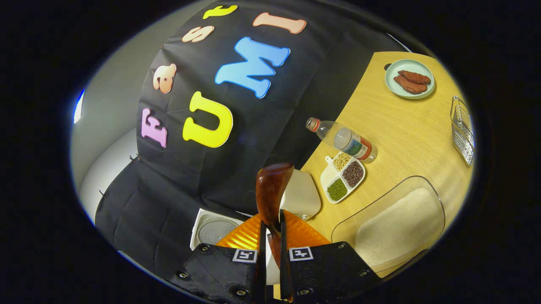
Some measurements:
The distance from the camera to the lying-looking plastic bottle at (345, 139) comes out to 28cm.
In camera coordinates, the white toaster at (300, 194) has a depth of 41cm.
The spoon bowl at (270, 189) has a depth from the camera of 10cm.
